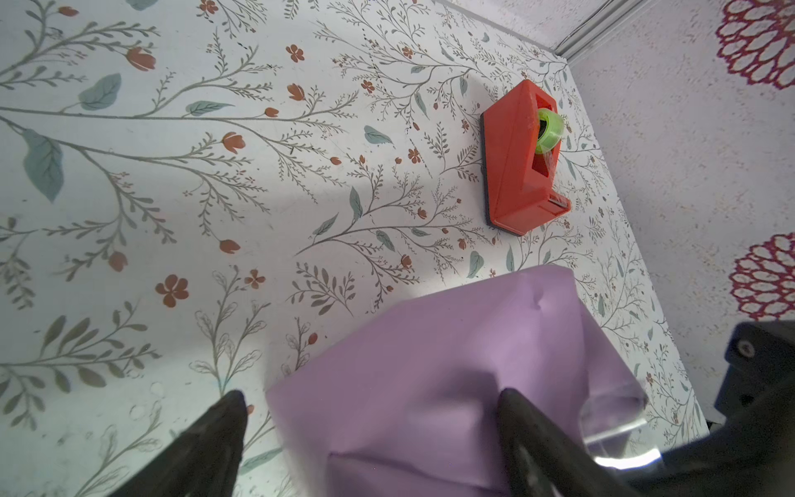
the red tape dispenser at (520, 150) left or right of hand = right
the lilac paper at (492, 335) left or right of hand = right
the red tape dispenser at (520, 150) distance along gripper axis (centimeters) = 25.3
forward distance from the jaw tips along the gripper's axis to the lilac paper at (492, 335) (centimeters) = 1.4
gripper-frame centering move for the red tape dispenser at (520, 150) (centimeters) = 16.4 right, 3.8 up
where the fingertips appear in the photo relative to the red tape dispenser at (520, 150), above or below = below
